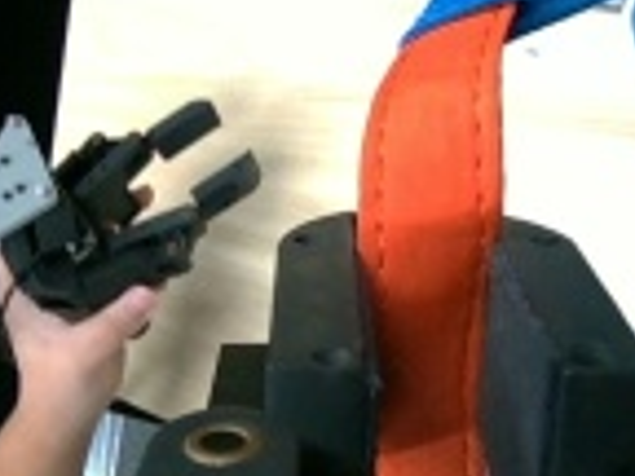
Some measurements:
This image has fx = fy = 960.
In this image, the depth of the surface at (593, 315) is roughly 8.5 centimetres.
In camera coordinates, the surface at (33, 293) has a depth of 48.4 centimetres.
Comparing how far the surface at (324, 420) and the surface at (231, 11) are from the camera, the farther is the surface at (231, 11).
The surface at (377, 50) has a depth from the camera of 51.9 centimetres.
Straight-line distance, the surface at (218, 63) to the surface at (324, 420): 54.1 centimetres.
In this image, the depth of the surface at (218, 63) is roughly 60.1 centimetres.
